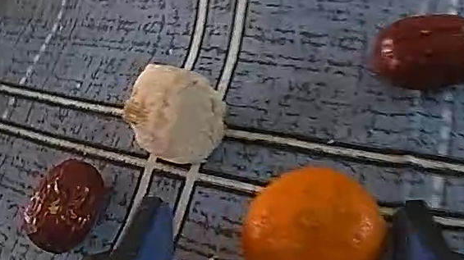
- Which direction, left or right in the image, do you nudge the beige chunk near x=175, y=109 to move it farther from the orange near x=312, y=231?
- left
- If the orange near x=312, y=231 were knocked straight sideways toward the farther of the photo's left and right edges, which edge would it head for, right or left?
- left
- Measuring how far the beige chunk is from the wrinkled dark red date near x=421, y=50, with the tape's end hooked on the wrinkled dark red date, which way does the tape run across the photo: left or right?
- left
